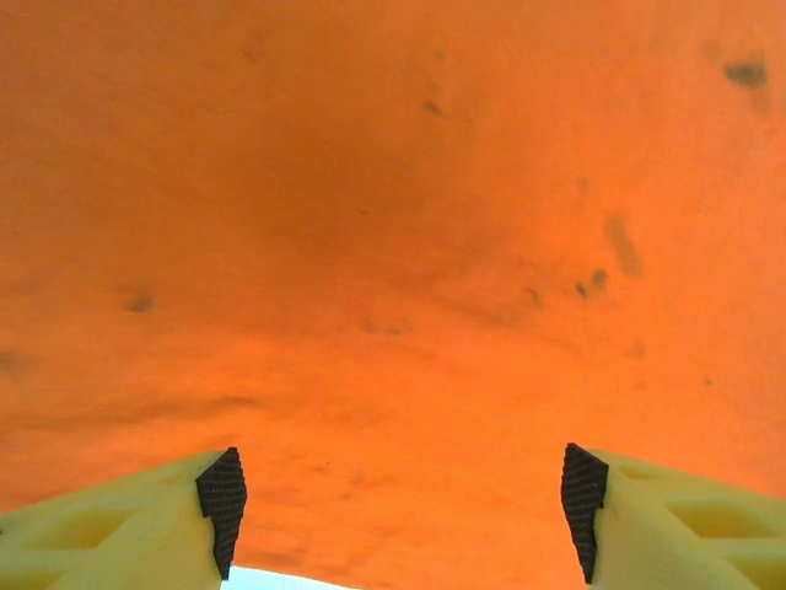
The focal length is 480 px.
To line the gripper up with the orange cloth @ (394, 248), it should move 0.002 m to the left and 0.011 m up.
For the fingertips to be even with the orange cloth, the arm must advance 0.096 m.
